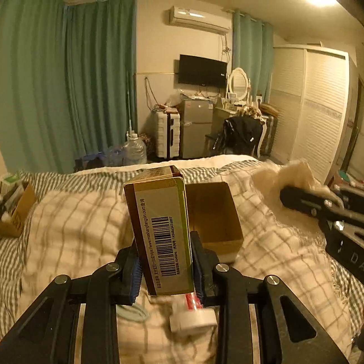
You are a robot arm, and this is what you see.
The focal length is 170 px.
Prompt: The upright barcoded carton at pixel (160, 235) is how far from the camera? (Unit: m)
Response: 0.085 m.

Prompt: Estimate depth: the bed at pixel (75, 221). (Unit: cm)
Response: Estimated at 34.0 cm.

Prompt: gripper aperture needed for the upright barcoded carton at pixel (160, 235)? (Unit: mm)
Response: Something like 29 mm.

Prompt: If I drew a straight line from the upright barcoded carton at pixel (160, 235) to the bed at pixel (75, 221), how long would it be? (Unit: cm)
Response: 32.8 cm

